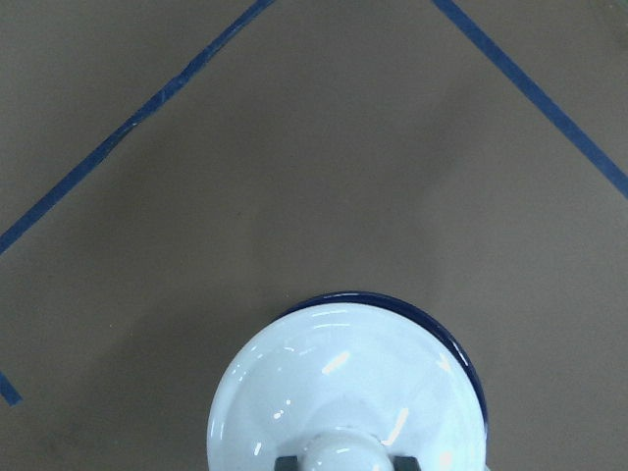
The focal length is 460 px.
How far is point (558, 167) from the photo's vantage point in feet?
0.935

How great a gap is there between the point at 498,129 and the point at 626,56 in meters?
0.092

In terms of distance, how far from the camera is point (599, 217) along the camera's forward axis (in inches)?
11.09

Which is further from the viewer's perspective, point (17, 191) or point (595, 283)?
point (17, 191)

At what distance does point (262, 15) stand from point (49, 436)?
316mm

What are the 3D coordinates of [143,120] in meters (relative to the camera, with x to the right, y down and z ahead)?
(-0.115, -0.080, 0.308)

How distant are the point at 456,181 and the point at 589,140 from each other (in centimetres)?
8.5

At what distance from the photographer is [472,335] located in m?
0.285

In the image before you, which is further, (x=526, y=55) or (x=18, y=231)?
(x=18, y=231)

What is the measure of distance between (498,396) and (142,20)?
0.340 meters

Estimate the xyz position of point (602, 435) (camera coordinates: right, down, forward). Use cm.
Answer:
(17.5, 12.0, 27.6)

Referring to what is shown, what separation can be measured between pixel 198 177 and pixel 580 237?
0.246 metres

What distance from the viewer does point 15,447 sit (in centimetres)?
30.5

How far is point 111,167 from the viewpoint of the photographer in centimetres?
30.9

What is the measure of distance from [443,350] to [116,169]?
24.2 cm

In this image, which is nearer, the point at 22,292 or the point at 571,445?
the point at 571,445

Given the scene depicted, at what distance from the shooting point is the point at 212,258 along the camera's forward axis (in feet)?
0.985

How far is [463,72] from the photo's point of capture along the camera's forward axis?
293 millimetres

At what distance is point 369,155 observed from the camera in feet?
0.967

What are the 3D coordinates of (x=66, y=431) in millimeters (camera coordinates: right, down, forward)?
(-165, 129, 303)

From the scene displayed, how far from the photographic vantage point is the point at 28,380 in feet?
1.006
